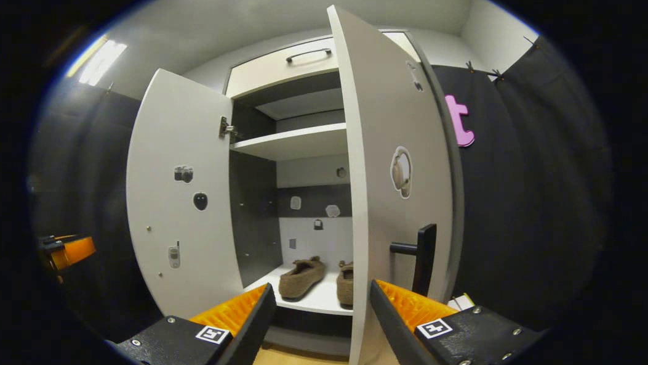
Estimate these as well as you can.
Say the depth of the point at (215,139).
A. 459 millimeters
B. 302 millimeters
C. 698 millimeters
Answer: A.
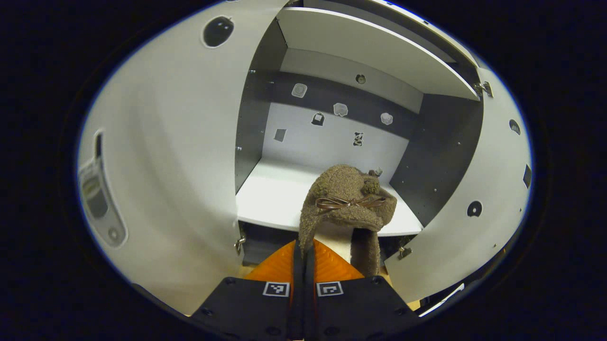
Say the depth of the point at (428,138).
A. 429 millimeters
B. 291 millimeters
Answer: A.
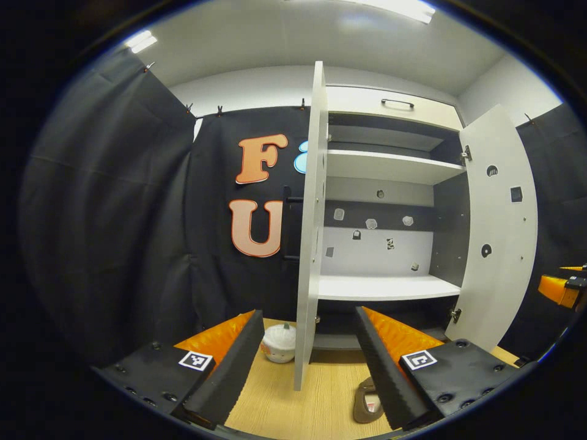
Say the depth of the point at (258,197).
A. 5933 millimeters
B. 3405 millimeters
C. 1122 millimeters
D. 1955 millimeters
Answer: C.
